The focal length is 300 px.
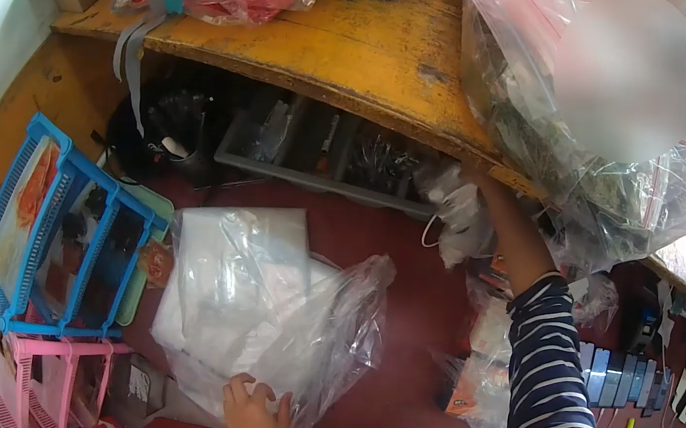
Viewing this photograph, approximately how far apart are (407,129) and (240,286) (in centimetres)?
43.9

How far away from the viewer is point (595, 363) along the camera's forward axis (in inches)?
18.97

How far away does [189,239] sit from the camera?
50.8cm

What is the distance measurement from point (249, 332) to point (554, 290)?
0.43 m

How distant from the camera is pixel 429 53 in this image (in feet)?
0.66

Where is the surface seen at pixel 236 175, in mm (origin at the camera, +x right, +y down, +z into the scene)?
(-228, -79, 606)

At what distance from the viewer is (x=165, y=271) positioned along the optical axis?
506mm

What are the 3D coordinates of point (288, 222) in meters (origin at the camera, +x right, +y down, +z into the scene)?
(-0.102, 0.017, 0.554)

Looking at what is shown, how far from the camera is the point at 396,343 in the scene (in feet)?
1.70

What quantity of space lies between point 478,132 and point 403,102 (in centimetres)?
5.4

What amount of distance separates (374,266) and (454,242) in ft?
0.53

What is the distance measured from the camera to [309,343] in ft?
1.48

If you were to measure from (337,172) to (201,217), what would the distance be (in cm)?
27.2

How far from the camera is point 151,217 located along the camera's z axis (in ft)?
1.66

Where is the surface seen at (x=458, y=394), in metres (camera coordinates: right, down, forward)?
(0.195, 0.325, 0.434)

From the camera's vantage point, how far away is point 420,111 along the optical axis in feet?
0.60

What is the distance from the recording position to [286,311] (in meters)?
0.44

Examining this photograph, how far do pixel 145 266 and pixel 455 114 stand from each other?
0.57 m
